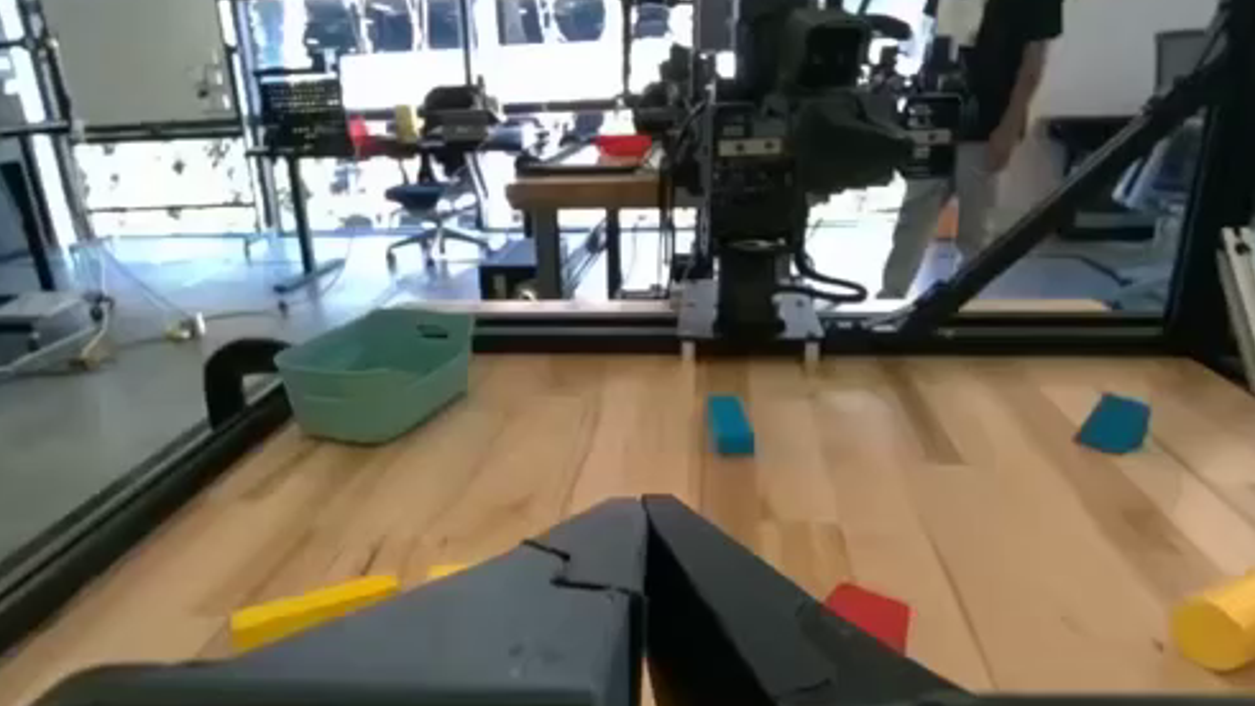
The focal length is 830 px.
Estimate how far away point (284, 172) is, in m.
4.573
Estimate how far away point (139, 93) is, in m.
4.423
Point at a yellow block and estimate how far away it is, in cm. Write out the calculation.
Pixel: (251, 620)
Edges: (231, 634), (398, 579)
Span in pixels = sqrt((398 - 231)^2 + (634 - 579)^2) = 176 px
Real span: about 7.7 cm
Distance = focal length * real span / span in pixels = 830 * 7.7 / 176 = 36.3 cm
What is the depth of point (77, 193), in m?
4.428
